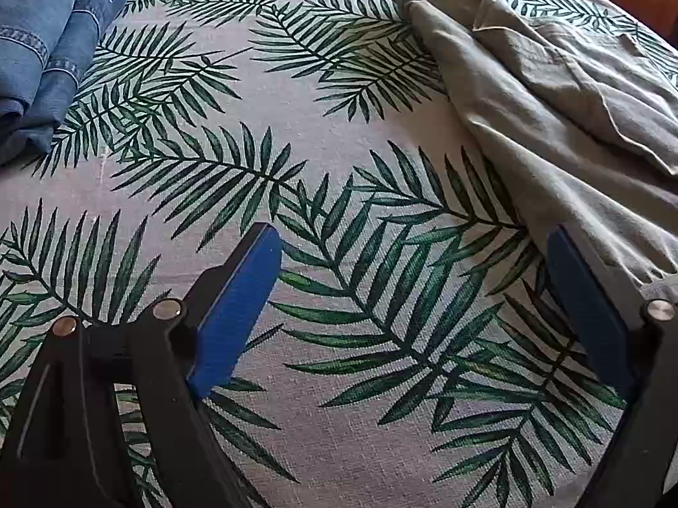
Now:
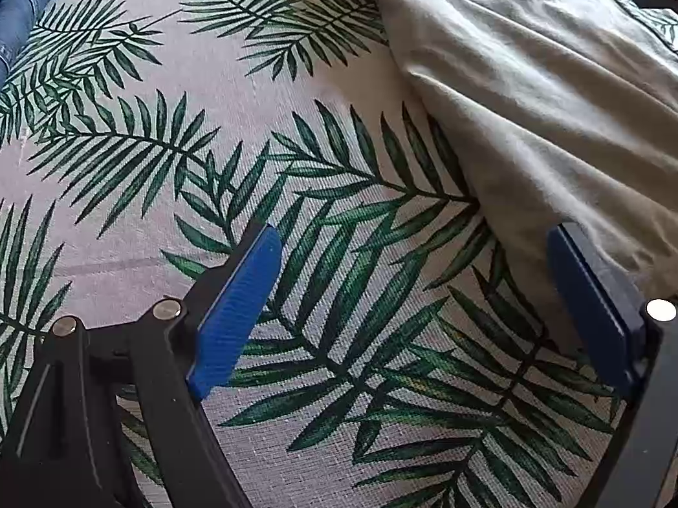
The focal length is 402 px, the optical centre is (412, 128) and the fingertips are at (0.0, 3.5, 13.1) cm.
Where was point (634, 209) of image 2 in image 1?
[648, 236]
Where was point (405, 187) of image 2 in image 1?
[468, 215]
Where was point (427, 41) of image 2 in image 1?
[483, 94]
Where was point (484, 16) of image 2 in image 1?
[527, 71]
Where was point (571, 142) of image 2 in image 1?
[599, 181]
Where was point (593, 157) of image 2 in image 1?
[617, 193]
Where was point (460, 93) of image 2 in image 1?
[511, 139]
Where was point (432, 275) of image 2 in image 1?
[491, 284]
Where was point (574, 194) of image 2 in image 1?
[602, 223]
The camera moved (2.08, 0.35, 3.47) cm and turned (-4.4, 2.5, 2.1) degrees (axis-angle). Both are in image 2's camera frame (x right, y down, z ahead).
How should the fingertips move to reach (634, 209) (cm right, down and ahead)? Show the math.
In image 1: (648, 236)
Lens distortion: too large to triangulate
Estimated depth ≈ 13.4 cm
Right of the camera ≈ 8.5 cm
Down from the camera ≈ 3.1 cm
Offset = (right, down, depth) - fingertips = (8.5, 3.1, 13.4) - (0.0, 3.5, 13.1) = (8.5, -0.4, 0.3) cm
Between the fingers? no
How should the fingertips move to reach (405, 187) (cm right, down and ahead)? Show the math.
In image 1: (468, 215)
Lens distortion: small
With the camera's turn undone = (468, 215) rotated by (4.4, -2.5, -2.1) degrees = (452, 181)
Parallax in x = 452 - 405 = 47 px
Pixels from centre = 452 - 412 = 40 px
Depth = (focal length * move right - pixels from centre * move ahead) / parallax = (402 * 2.08 - 40 * 3.47) / 47 = (836.16 - 138.8) / 47 = 697.36 / 47 = 14.8 cm
Right of the camera = (x - centre x) * depth / focal length = (405 - 412) * 14.8 / 402 = -0.3 cm
Down from the camera = (y - centre y) * depth / focal length = (187 - 128) * 14.8 / 402 = 2.2 cm
Offset = (right, down, depth) - fingertips = (-0.3, 2.2, 14.8) - (0.0, 3.5, 13.1) = (-0.3, -1.3, 1.7) cm
Between the fingers? no
